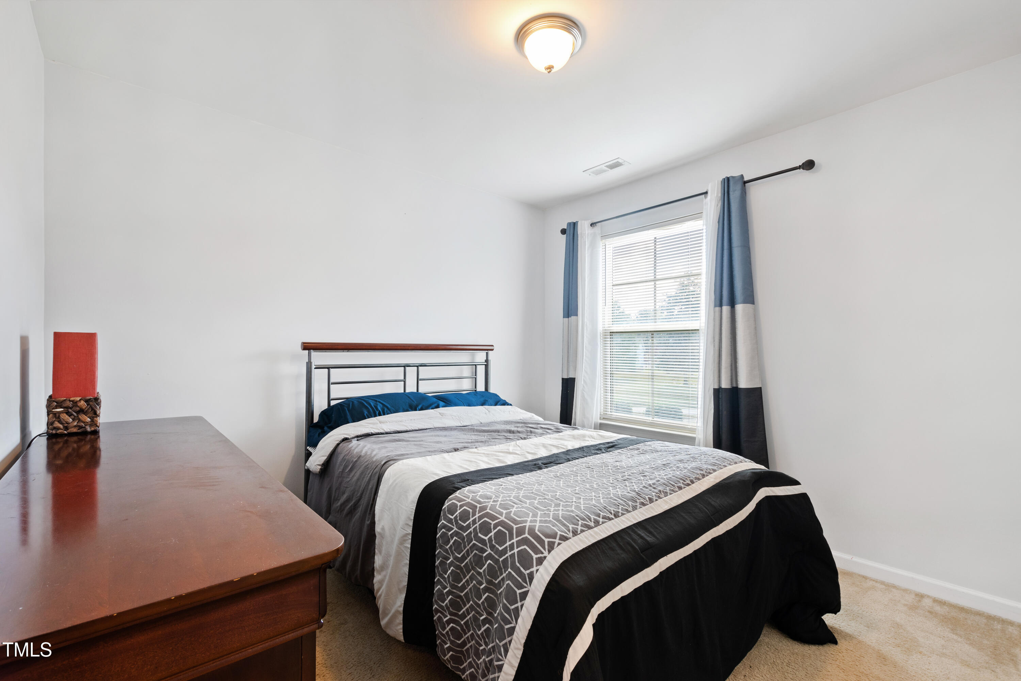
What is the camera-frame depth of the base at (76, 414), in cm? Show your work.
Edges: (46, 414), (99, 414)
Actual size across the line of sight ≈ 18.5 cm
Size in pixels = 99 − 46 = 53 px
Focal length ≈ 430 px
Distance from the camera = focal length × actual size ÷ size in pixels = 430 × 18.5 ÷ 53 = 150.1 cm
